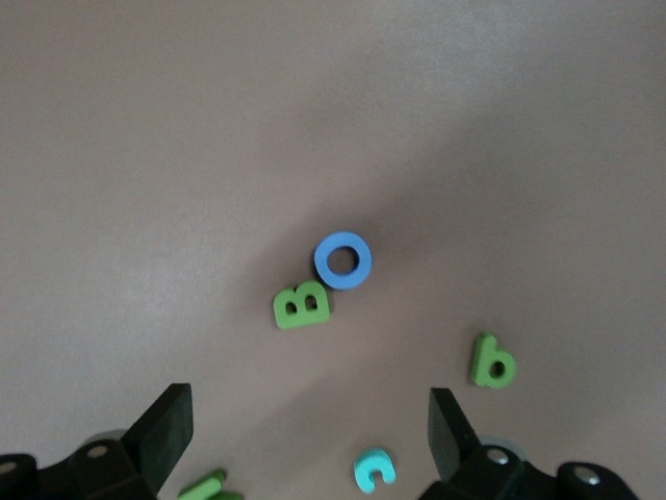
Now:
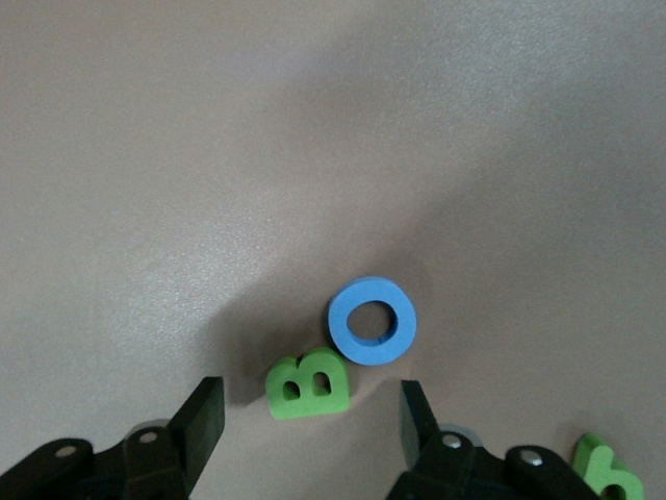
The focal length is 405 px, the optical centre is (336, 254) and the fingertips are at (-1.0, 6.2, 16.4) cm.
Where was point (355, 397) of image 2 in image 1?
[333, 313]
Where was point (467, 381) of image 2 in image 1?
[405, 299]
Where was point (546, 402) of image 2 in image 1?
[456, 312]
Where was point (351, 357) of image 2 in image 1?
[329, 284]
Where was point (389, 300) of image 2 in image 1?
[354, 246]
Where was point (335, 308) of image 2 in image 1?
[318, 252]
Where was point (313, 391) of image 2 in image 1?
[305, 308]
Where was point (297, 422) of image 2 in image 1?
[295, 330]
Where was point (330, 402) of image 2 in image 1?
[317, 315]
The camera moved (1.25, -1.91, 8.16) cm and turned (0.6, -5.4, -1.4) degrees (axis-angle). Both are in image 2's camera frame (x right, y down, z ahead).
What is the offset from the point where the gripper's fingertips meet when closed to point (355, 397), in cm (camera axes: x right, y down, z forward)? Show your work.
Same point in image 1: (333, 313)
Lens distortion: small
Without the rotation = (333, 313) rotated by (-0.6, 5.4, 1.4) degrees = (370, 318)
Shift in y = 318 - 397 = -79 px
Pixels from centre = 318 - 254 = 64 px
Depth = (focal length * move down - pixels from centre * move ahead) / shift = (405 * (-1.91) - 64 * 8.16) / (-79) = (-773.55 - 522.24) / (-79) = -1295.79 / (-79) = 16.4 cm
Right of the camera = (x - centre x) * depth / focal length = (355 - 336) * 16.4 / 405 = 0.8 cm
Down from the camera = (y - centre y) * depth / focal length = (397 - 254) * 16.4 / 405 = 5.8 cm
Offset = (right, down, depth) - fingertips = (0.8, 5.8, 16.4) - (-1.0, 6.2, 16.4) = (1.8, -0.4, 0.0) cm
Between the fingers? yes
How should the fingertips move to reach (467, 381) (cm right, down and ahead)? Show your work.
Same point in image 1: (405, 299)
Lens distortion: small
Without the rotation = (405, 299) rotated by (-0.6, 5.4, 1.4) degrees = (444, 306)
Shift in y = 306 - 381 = -75 px
Pixels from centre = 306 - 254 = 52 px
Depth = (focal length * move down - pixels from centre * move ahead) / shift = (405 * (-1.91) - 52 * 8.16) / (-75) = (-773.55 - 424.32) / (-75) = -1197.87 / (-75) = 16.0 cm
Right of the camera = (x - centre x) * depth / focal length = (467 - 336) * 16.0 / 405 = 5.2 cm
Down from the camera = (y - centre y) * depth / focal length = (381 - 254) * 16.0 / 405 = 5.0 cm
Offset = (right, down, depth) - fingertips = (5.2, 5.0, 16.0) - (-1.0, 6.2, 16.4) = (6.2, -1.2, -0.4) cm
Between the fingers? no
